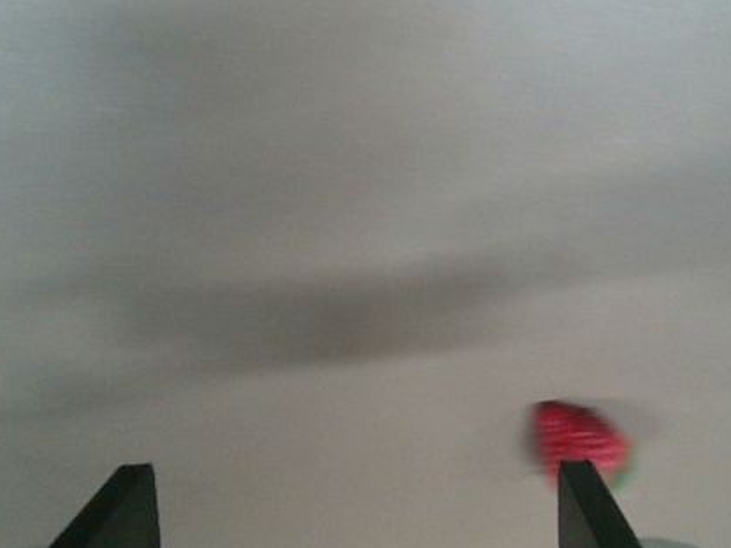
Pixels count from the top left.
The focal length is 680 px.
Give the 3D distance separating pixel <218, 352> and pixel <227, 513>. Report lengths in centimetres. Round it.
about 8 centimetres
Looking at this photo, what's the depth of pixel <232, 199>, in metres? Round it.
about 0.23 metres
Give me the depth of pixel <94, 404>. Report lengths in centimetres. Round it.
about 27 centimetres
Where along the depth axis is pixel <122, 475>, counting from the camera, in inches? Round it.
about 6 inches
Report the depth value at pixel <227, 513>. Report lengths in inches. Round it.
about 11 inches
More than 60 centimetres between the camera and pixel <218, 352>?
no
